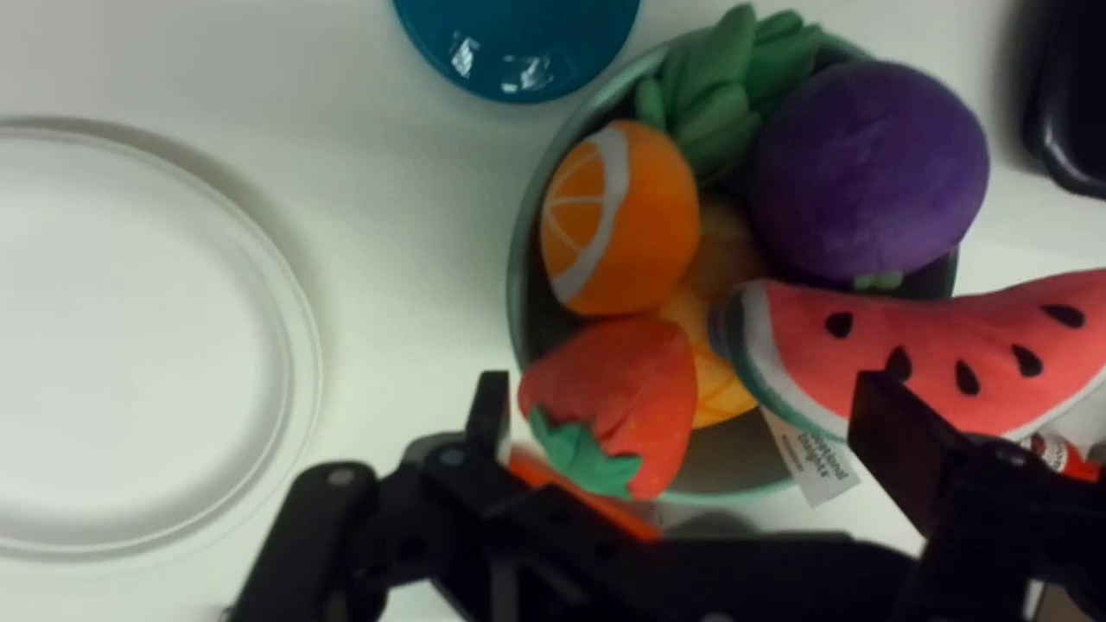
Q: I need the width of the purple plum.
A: 65 millimetres
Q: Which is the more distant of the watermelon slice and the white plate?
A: the white plate
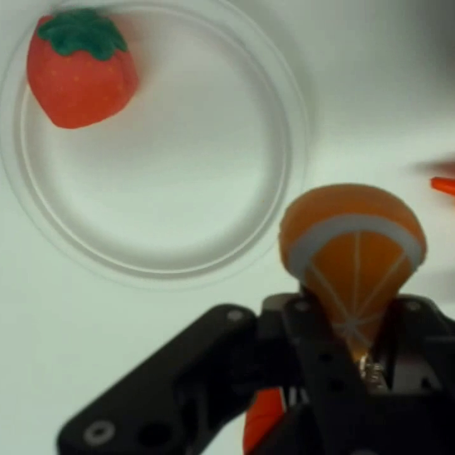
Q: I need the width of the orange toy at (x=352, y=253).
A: 41 millimetres
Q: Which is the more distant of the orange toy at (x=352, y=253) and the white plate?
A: the white plate
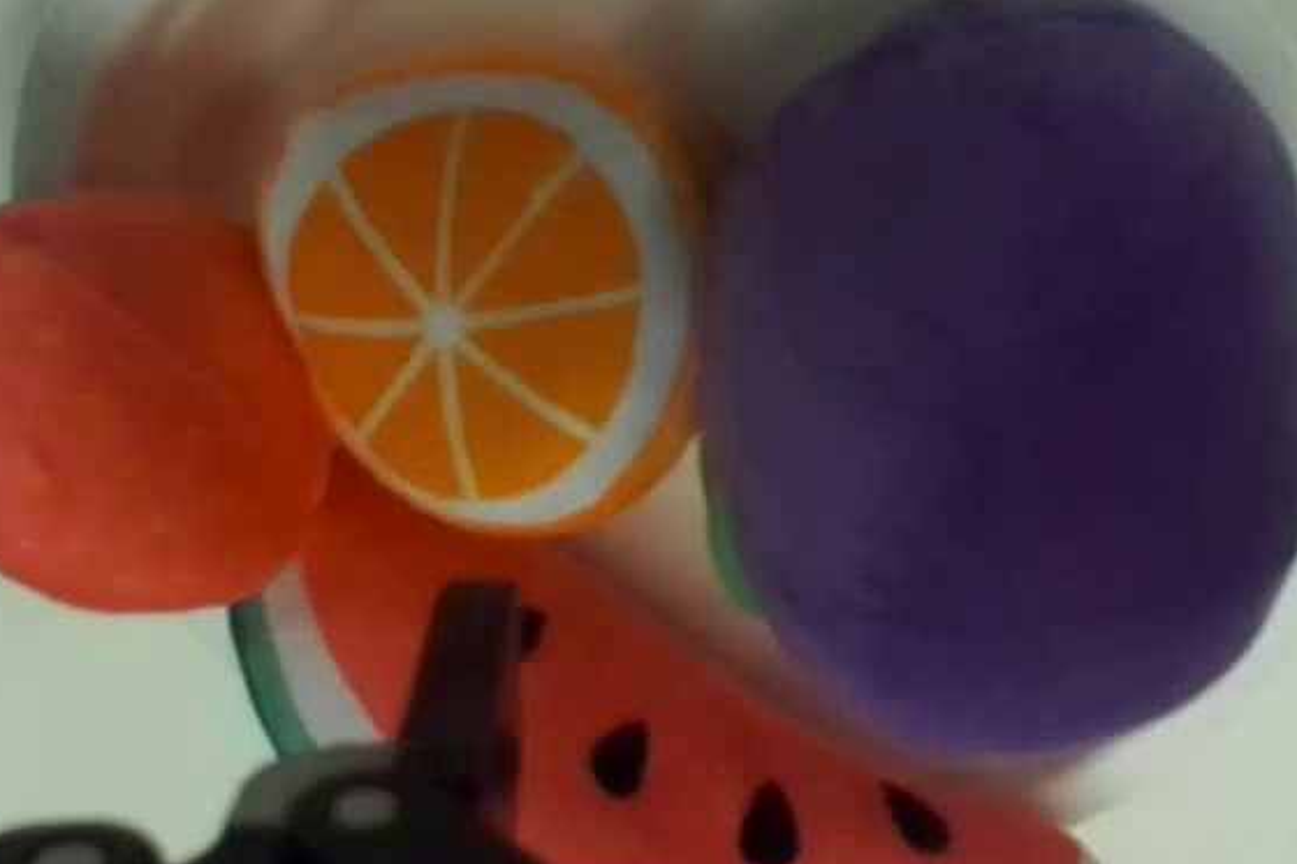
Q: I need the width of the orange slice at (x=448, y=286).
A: 46 millimetres
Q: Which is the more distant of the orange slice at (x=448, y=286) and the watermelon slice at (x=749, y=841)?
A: the watermelon slice
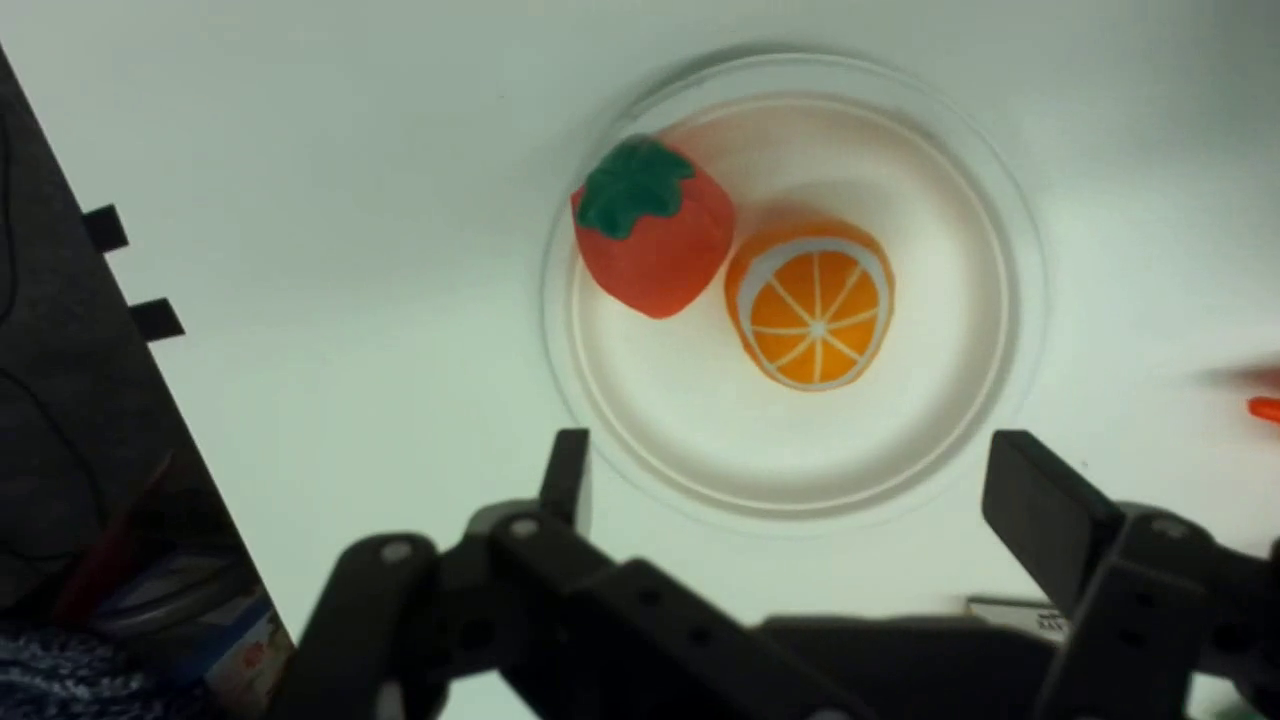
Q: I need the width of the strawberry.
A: 51 millimetres
